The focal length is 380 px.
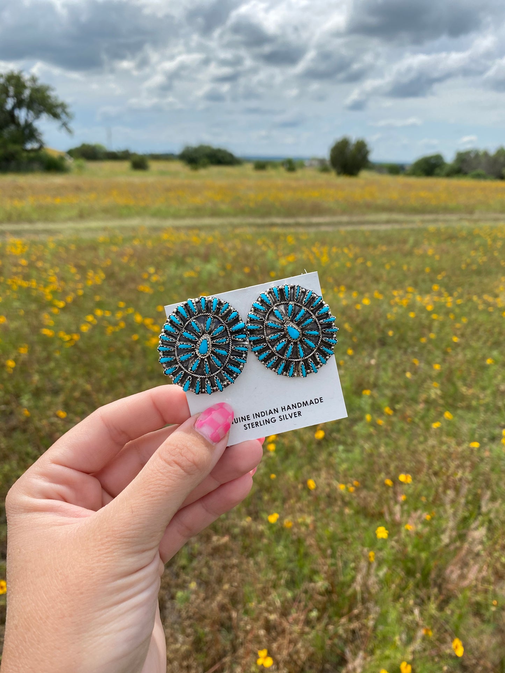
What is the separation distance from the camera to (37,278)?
609 centimetres

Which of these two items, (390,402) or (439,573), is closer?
(439,573)

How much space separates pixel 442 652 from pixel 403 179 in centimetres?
3859

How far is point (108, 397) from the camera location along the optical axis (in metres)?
3.65

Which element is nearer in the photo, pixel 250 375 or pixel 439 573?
pixel 250 375

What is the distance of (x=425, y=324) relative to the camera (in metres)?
5.01

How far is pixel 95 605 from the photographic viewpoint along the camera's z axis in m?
1.21

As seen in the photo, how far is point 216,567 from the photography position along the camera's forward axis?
2320 millimetres

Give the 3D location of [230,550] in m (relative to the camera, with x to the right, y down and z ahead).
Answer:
(-0.14, 1.36, 2.41)

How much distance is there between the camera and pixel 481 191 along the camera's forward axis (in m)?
24.0

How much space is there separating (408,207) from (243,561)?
59.7 feet

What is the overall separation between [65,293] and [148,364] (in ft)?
7.72

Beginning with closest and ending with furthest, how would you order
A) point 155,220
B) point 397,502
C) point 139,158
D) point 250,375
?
point 250,375
point 397,502
point 155,220
point 139,158

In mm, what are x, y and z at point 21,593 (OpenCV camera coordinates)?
(-752, 840, 1237)

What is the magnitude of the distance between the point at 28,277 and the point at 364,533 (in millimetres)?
6196

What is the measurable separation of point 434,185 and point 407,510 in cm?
3027

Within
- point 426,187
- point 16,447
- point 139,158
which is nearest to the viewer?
point 16,447

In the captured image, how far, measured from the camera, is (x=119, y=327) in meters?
4.64

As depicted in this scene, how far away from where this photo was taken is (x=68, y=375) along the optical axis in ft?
12.8

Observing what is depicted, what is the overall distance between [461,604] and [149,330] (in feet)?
12.7

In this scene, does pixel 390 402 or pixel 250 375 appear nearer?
pixel 250 375

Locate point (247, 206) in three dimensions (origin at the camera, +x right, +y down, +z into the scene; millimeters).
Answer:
(-201, -5324, 15578)

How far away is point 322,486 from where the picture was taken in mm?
2693
